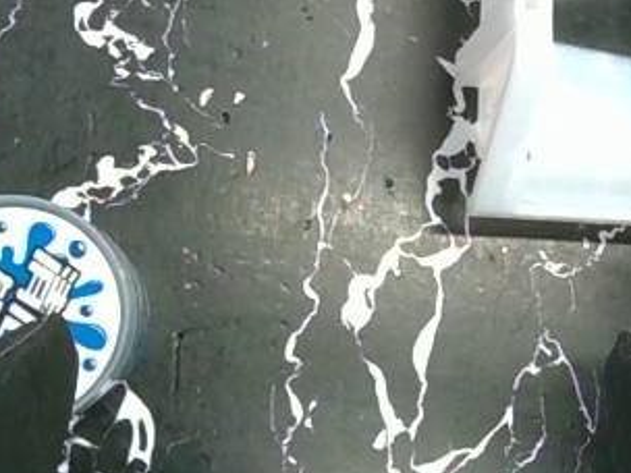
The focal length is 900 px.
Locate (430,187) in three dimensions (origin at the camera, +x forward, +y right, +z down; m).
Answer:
(0.331, 0.043, -0.018)

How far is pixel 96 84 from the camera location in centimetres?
32.3

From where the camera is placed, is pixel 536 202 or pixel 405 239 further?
pixel 405 239

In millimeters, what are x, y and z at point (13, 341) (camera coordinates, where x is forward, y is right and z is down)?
(135, -45, 16)

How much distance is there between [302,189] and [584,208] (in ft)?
0.326

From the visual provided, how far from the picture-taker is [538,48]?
262 mm

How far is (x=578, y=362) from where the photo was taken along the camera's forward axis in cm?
32.9

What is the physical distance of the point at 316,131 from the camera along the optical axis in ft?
1.080

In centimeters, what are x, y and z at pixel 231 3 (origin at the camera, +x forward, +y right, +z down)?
(33.2, -3.0, -8.6)

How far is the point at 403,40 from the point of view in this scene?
337mm

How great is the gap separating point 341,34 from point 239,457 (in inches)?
6.21

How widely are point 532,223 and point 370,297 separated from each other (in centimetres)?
6.8

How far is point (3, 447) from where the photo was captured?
0.403 ft

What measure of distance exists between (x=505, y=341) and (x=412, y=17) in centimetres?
12.6

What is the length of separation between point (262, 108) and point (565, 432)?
0.162m

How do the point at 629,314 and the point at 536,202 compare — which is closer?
the point at 536,202

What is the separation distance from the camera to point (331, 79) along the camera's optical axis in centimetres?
33.2

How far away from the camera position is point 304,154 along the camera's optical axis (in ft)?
1.076

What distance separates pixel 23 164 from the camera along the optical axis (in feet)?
1.040
